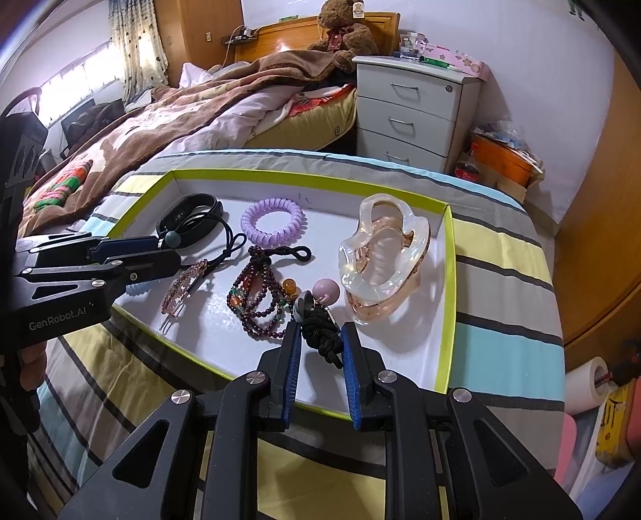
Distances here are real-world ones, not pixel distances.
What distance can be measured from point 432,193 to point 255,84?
723mm

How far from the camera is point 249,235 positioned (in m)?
0.183

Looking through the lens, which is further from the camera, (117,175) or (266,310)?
(117,175)

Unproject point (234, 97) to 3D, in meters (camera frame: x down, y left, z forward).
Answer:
(-0.524, 0.256, 0.588)

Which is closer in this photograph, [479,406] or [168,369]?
[479,406]

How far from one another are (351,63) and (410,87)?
26.7 centimetres

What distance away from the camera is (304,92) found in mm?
747

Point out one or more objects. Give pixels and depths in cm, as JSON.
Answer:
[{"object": "pink bead", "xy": [327, 292], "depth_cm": 12.7}]

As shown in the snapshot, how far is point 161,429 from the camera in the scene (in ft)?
0.167

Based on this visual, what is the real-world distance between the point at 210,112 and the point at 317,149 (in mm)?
412

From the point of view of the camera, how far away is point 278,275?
166 millimetres

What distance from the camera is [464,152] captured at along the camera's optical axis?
30.45 inches

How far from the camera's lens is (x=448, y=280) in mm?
127

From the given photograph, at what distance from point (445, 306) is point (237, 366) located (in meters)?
0.121

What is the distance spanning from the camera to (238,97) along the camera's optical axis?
59.2 centimetres

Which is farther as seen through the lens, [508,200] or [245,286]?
[508,200]

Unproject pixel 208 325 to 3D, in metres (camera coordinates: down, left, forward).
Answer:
(0.037, 0.071, 0.145)

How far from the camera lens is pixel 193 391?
0.121 meters
